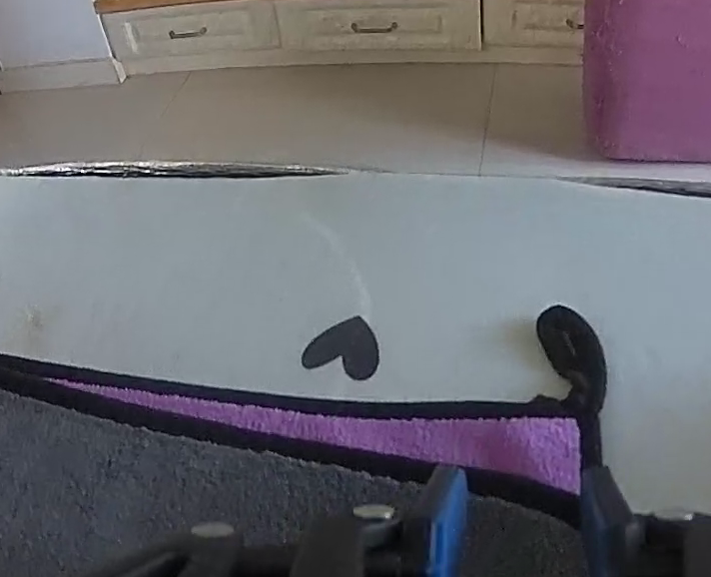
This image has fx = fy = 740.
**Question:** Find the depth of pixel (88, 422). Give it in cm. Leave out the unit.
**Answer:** 24.5

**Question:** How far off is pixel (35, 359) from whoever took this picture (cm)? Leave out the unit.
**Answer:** 27.5

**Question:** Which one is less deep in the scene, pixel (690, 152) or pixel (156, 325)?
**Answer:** pixel (156, 325)

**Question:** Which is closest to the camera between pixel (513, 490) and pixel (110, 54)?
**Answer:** pixel (513, 490)

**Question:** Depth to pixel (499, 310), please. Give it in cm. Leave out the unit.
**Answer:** 25.6

